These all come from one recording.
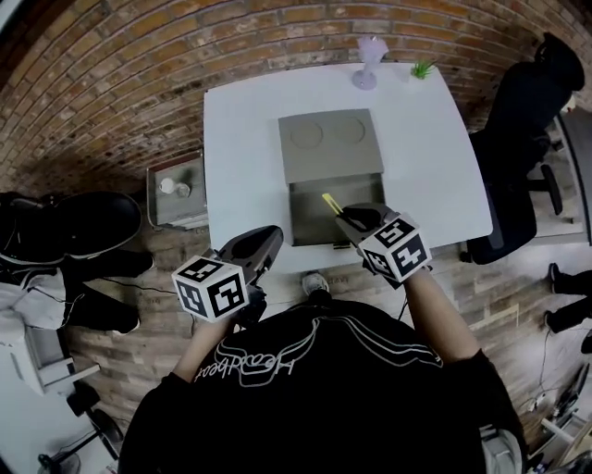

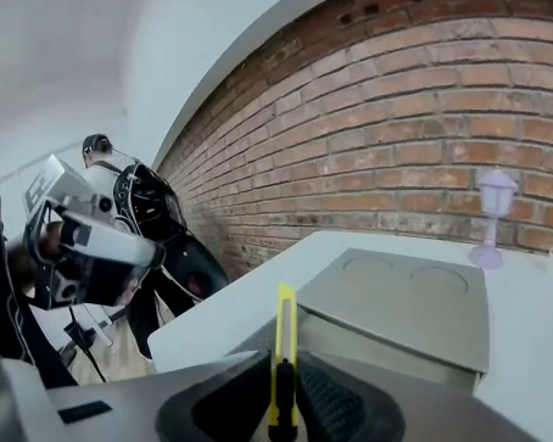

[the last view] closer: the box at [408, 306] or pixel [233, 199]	the box at [408, 306]
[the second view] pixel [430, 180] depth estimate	357 mm
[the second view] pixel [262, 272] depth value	439 mm
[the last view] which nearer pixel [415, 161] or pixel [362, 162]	pixel [415, 161]
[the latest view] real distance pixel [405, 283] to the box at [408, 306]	45 mm
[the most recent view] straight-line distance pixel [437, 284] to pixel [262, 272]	361 mm
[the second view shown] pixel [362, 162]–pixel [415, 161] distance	139 mm
